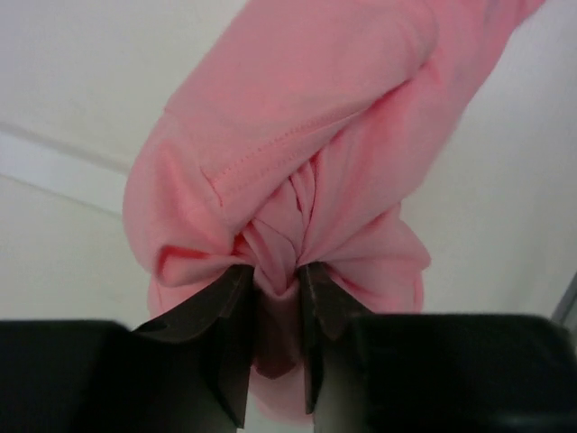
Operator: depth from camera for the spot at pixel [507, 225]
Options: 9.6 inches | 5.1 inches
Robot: 9.6 inches
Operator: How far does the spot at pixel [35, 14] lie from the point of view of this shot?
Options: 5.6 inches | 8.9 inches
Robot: 8.9 inches
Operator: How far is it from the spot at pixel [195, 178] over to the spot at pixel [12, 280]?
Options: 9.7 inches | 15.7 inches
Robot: 9.7 inches
